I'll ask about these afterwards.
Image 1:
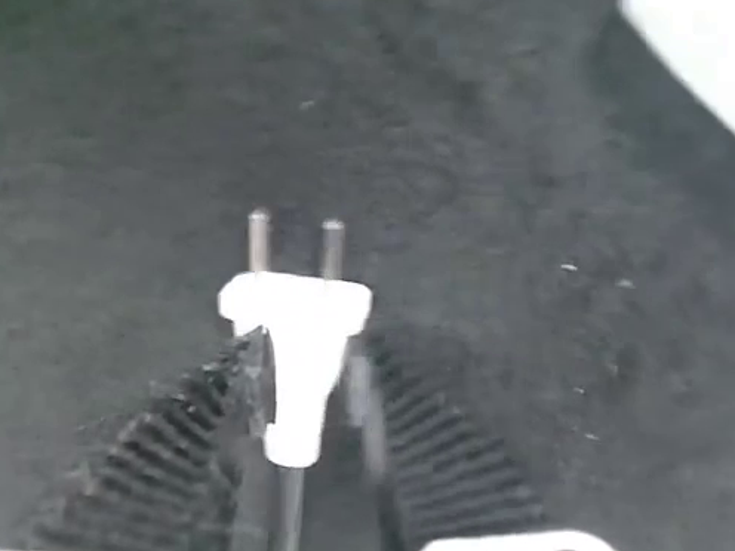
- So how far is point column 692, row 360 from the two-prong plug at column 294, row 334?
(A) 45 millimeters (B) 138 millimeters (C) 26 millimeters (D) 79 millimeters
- (D)
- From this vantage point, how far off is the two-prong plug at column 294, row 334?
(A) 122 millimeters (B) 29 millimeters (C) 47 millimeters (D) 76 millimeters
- (A)
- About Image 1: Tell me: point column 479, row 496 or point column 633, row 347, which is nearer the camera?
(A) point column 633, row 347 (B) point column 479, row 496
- (B)
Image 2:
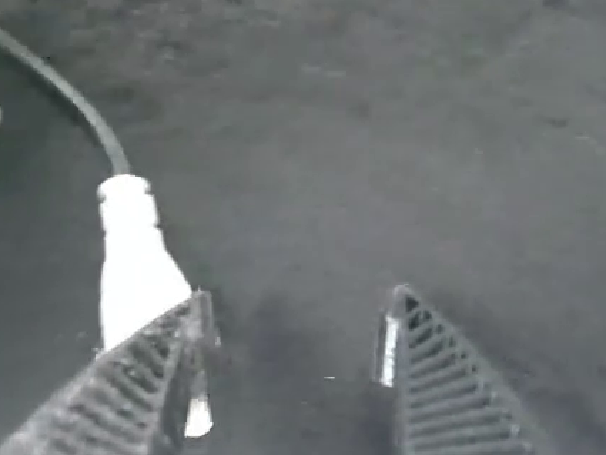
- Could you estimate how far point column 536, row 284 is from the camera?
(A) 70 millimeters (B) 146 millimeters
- (B)
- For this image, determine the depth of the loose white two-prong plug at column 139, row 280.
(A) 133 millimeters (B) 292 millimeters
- (A)
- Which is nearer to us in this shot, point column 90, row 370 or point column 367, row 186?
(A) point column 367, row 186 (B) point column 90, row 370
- (B)
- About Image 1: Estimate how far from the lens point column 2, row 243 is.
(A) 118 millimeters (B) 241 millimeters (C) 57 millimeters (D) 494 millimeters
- (A)
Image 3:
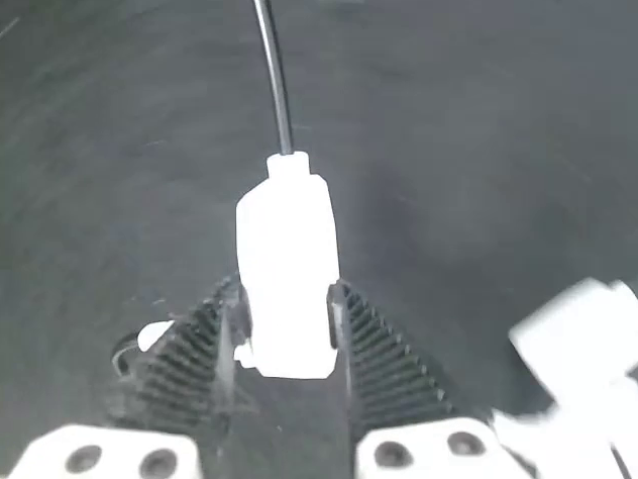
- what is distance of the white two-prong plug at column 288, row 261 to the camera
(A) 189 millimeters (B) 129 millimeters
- (B)
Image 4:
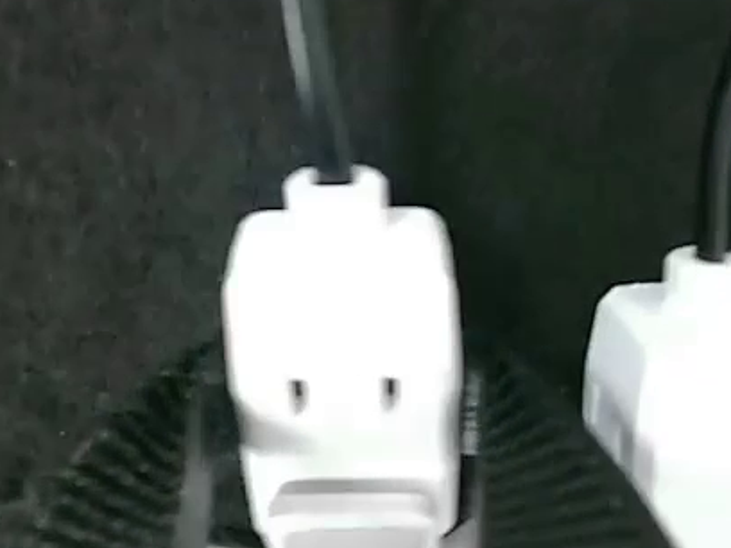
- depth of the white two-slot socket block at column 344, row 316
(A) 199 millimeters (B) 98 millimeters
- (B)
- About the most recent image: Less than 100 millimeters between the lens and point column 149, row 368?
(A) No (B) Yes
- (A)
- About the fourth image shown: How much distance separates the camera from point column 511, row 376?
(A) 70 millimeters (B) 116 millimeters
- (B)
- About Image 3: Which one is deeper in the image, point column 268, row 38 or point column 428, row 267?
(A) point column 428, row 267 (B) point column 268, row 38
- (A)
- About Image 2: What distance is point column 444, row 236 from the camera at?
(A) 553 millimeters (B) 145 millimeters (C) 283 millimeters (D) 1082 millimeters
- (B)
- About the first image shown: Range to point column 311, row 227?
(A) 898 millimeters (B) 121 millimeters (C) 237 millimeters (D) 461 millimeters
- (B)
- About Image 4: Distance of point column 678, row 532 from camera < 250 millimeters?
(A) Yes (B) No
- (A)
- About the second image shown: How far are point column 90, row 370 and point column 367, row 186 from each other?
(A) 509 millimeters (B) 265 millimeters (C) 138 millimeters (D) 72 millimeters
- (D)
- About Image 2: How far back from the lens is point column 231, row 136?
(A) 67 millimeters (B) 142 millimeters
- (B)
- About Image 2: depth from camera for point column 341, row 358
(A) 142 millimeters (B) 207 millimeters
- (A)
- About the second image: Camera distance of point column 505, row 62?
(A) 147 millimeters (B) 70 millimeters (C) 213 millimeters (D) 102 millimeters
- (A)
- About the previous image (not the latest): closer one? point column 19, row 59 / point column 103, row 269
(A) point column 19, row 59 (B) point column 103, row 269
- (A)
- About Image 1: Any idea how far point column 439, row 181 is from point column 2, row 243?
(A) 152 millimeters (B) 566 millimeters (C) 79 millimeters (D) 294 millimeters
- (C)
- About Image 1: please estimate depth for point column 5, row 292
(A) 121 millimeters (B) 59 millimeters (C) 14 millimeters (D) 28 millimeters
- (A)
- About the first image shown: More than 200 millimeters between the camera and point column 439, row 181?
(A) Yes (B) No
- (B)
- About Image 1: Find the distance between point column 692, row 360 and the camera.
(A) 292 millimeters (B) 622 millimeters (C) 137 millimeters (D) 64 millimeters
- (C)
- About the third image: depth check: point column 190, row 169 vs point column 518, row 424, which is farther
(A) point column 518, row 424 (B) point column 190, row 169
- (A)
